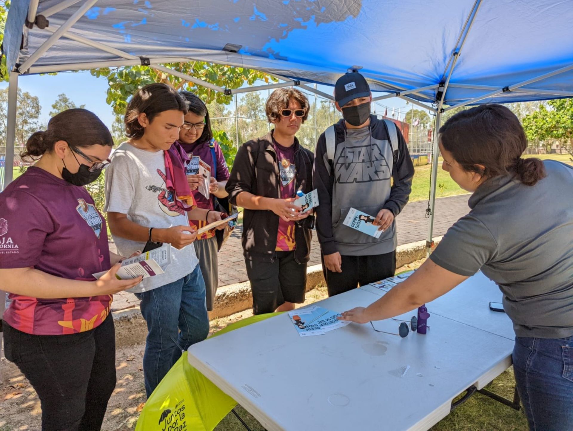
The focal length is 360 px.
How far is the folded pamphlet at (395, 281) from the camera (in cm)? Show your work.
Endpoints: (372, 286), (414, 270)
Physical span: about 28.6 cm
Span in pixels = sqrt((414 - 372)^2 + (286 - 270)^2) = 45 px
Depth = focal length * physical span / span in pixels = 360 * 28.6 / 45 = 228.8 cm
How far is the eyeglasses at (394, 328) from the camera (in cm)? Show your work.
Endpoints: (372, 328), (417, 323)
Physical span: about 20.3 cm
Span in pixels = sqrt((417 - 372)^2 + (328 - 323)^2) = 45 px
Depth = focal length * physical span / span in pixels = 360 * 20.3 / 45 = 162.4 cm
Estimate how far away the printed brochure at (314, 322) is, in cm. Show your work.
Endpoints: (288, 312), (348, 322)
Physical span: about 30.6 cm
Span in pixels = sqrt((348 - 288)^2 + (322 - 312)^2) = 61 px
Depth = focal length * physical span / span in pixels = 360 * 30.6 / 61 = 180.6 cm
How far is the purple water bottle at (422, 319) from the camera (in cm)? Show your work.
Endpoints: (424, 304), (422, 334)
Physical span: about 13.9 cm
Span in pixels = sqrt((424 - 422)^2 + (334 - 304)^2) = 30 px
Depth = focal length * physical span / span in pixels = 360 * 13.9 / 30 = 166.8 cm
